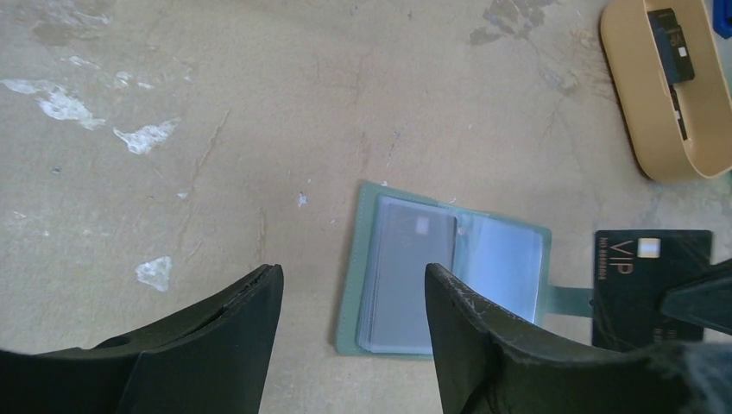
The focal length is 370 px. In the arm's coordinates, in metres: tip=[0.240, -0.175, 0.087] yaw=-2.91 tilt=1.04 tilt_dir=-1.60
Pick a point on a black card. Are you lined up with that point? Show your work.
Black card: pixel (648, 276)
Going straight down, the gripper lands at: (306, 271)
Gap right in the image ≈ 0.168 m
Gap up in the image ≈ -0.003 m
Image right, in the arm's axes = (cos(yaw), sin(yaw)) = (cos(-2.91), sin(-2.91)) = (-0.973, -0.230)
Image up, in the arm's axes = (-sin(yaw), cos(yaw)) = (0.230, -0.973)
Move = gap right × image right + gap up × image up = 0.168 × (-0.973, -0.230) + (-0.003) × (0.230, -0.973) = (-0.164, -0.036) m
Goal = tip + move = (0.240, -0.175) + (-0.164, -0.036) = (0.076, -0.211) m
Distance to move = √((-0.164)² + (-0.036)²) = 0.168 m
Lined up (within 0.02 m)? 0.168 ≥ 0.02, so no
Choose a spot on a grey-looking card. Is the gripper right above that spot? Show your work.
Grey-looking card: pixel (410, 260)
Going straight down, the gripper lands at: (306, 271)
Gap right in the image ≈ 0.062 m
Gap up in the image ≈ 0.008 m
Image right, in the arm's axes = (cos(yaw), sin(yaw)) = (cos(-2.91), sin(-2.91)) = (-0.973, -0.230)
Image up, in the arm's axes = (-sin(yaw), cos(yaw)) = (0.230, -0.973)
Move = gap right × image right + gap up × image up = 0.062 × (-0.973, -0.230) + 0.008 × (0.230, -0.973) = (-0.058, -0.022) m
Goal = tip + move = (0.240, -0.175) + (-0.058, -0.022) = (0.182, -0.197) m
Distance to move = √((-0.058)² + (-0.022)²) = 0.062 m
Lined up (within 0.02 m)? 0.062 ≥ 0.02, so no
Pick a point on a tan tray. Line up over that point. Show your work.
Tan tray: pixel (665, 155)
Going straight down, the gripper lands at: (306, 271)
Gap right in the image ≈ 0.311 m
Gap up in the image ≈ 0.100 m
Image right, in the arm's axes = (cos(yaw), sin(yaw)) = (cos(-2.91), sin(-2.91)) = (-0.973, -0.230)
Image up, in the arm's axes = (-sin(yaw), cos(yaw)) = (0.230, -0.973)
Move = gap right × image right + gap up × image up = 0.311 × (-0.973, -0.230) + 0.100 × (0.230, -0.973) = (-0.280, -0.169) m
Goal = tip + move = (0.240, -0.175) + (-0.280, -0.169) = (-0.040, -0.344) m
Distance to move = √((-0.280)² + (-0.169)²) = 0.327 m
Lined up to begin with (within 0.02 m)? 0.327 ≥ 0.02, so no
